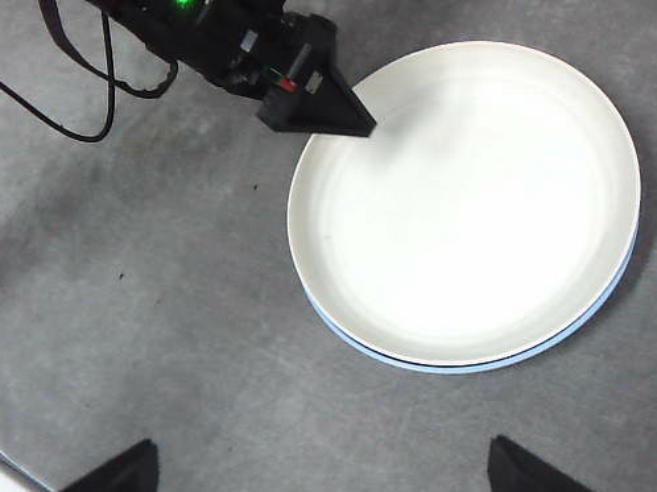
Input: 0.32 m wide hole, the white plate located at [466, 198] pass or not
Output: Yes
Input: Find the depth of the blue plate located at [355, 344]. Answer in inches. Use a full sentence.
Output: From the lens, the blue plate located at [355, 344] is about 14.0 in away.
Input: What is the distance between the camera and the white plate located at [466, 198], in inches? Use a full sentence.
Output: The camera is separated from the white plate located at [466, 198] by 14.9 in.
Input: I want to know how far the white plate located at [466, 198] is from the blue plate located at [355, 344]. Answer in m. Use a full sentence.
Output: distance from the white plate located at [466, 198] to the blue plate located at [355, 344] is roughly 0.119 m
